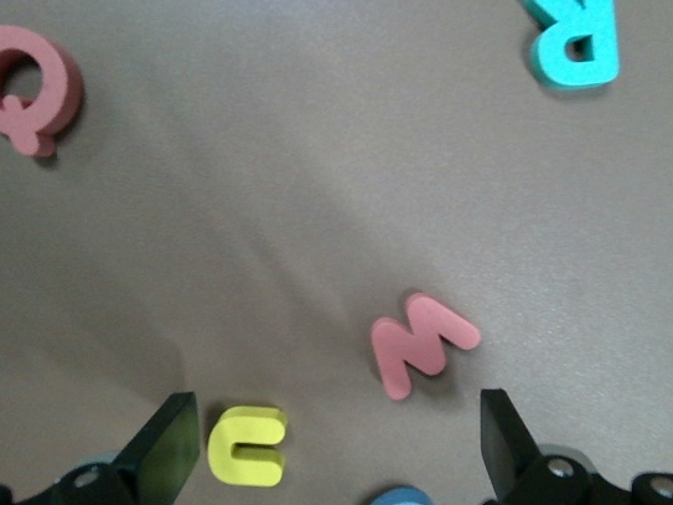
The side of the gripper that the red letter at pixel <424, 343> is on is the right.
